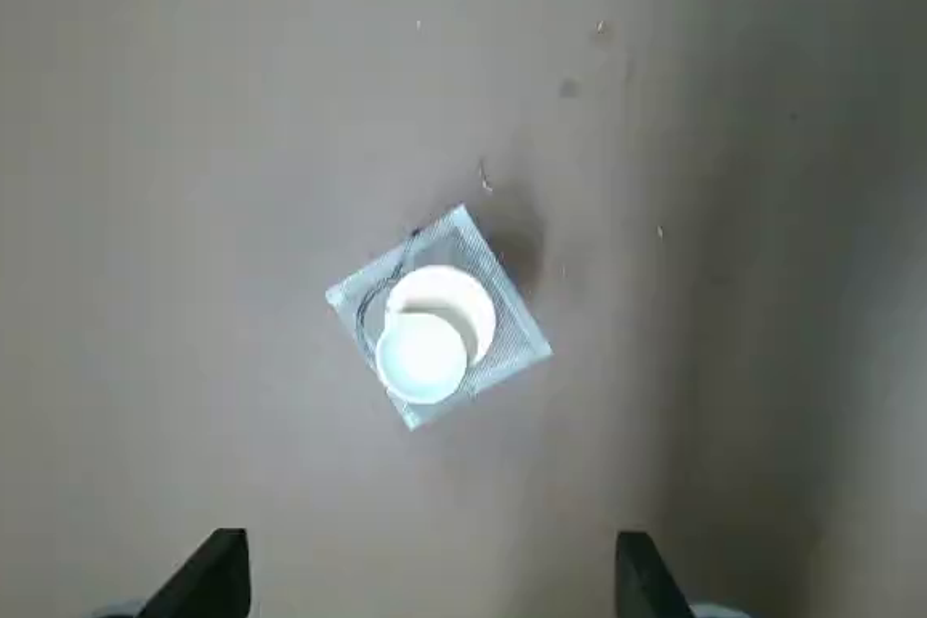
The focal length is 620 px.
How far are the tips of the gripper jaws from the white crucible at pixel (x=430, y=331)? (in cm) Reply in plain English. Estimated at 29.0 cm.
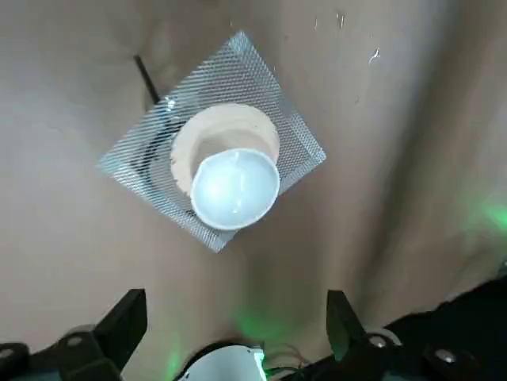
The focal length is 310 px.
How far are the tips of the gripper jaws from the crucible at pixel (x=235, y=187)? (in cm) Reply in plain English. Estimated at 8.0 cm.
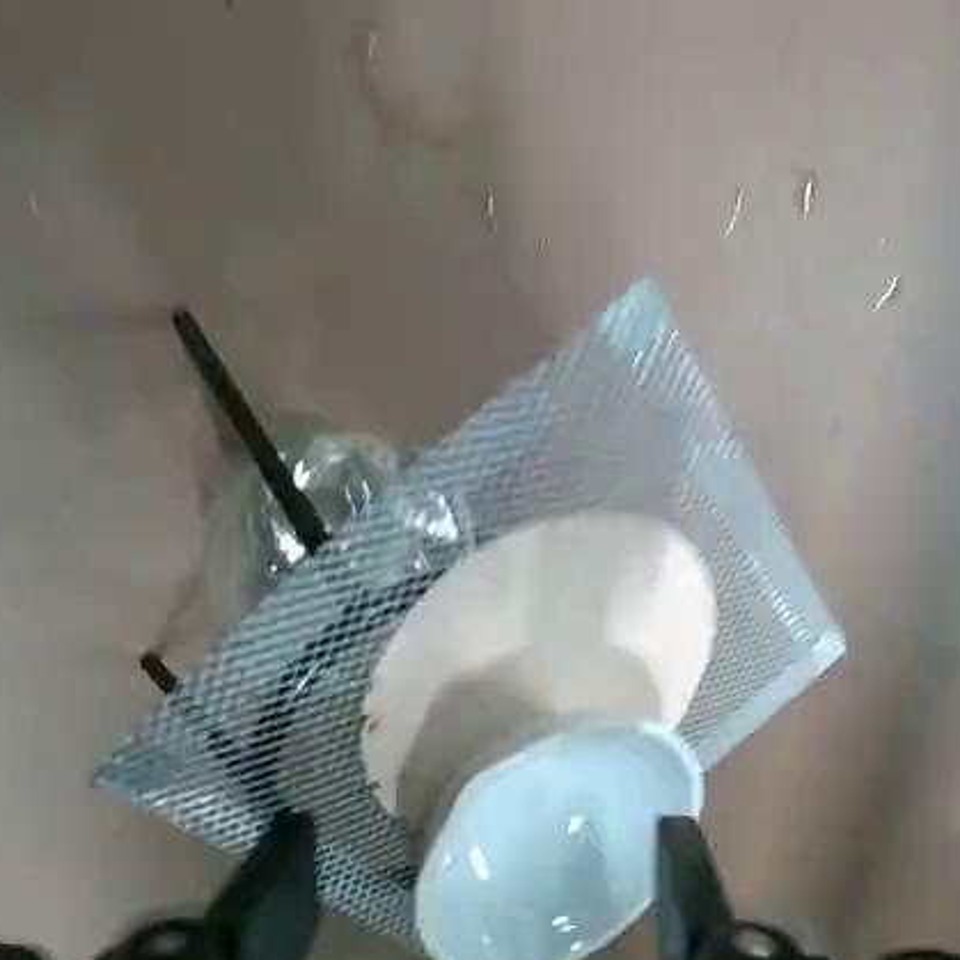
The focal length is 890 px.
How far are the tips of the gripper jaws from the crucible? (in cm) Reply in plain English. Estimated at 1.7 cm.
